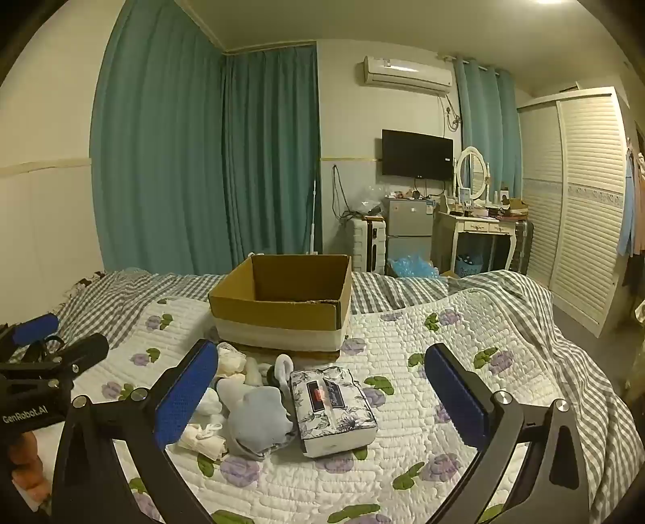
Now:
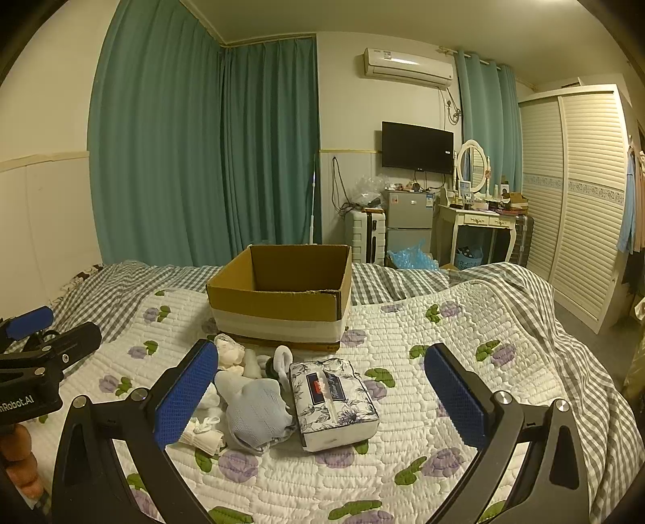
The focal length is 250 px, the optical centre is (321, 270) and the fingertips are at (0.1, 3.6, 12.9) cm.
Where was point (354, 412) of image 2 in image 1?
[353, 419]
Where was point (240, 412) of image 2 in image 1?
[241, 418]
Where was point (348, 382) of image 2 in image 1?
[348, 390]
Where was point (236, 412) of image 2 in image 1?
[238, 419]
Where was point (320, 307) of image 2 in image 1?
[320, 316]
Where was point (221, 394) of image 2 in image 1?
[223, 402]
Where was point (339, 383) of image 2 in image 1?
[338, 391]
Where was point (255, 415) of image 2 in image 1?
[257, 422]
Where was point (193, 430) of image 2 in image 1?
[196, 436]
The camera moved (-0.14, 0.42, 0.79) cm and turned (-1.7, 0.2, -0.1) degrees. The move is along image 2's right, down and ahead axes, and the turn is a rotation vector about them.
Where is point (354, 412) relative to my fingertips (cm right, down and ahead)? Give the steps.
Same point in image 1: (353, 419)
Lens distortion: too large to triangulate
Depth by eye ≈ 22.6 cm
Right of the camera ≈ 3.4 cm
Down from the camera ≈ 14.7 cm
From the fingertips = (right, down, depth) − fingertips = (3.4, 14.7, 22.6) − (0.1, 3.6, 12.9) = (3.3, 11.1, 9.7) cm
Between the fingers? no
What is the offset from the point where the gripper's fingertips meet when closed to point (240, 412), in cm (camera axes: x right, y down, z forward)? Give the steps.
Same point in image 1: (241, 418)
Lens distortion: too large to triangulate
Depth by eye ≈ 22.4 cm
Right of the camera ≈ -8.7 cm
Down from the camera ≈ 15.0 cm
From the fingertips = (right, down, depth) − fingertips = (-8.7, 15.0, 22.4) − (0.1, 3.6, 12.9) = (-8.8, 11.4, 9.5) cm
Between the fingers? no
